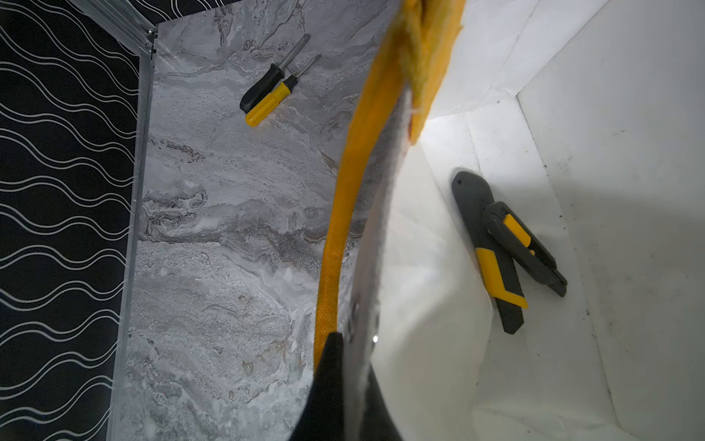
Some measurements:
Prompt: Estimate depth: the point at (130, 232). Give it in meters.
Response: The depth is 0.375 m.

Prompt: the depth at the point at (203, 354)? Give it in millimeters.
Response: Looks like 308 mm.

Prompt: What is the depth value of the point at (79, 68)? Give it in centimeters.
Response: It's 37.7 cm away.

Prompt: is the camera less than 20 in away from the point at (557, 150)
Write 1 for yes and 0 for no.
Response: 1

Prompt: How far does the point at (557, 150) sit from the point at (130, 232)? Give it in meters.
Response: I'd say 0.562 m.

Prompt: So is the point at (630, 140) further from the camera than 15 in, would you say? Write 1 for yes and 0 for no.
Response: 0

